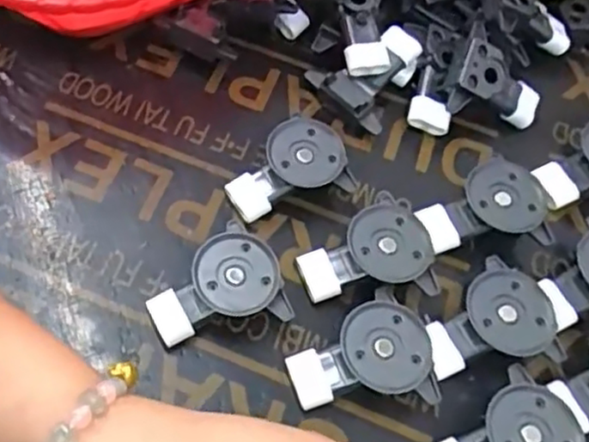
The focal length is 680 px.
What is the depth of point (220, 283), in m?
0.335
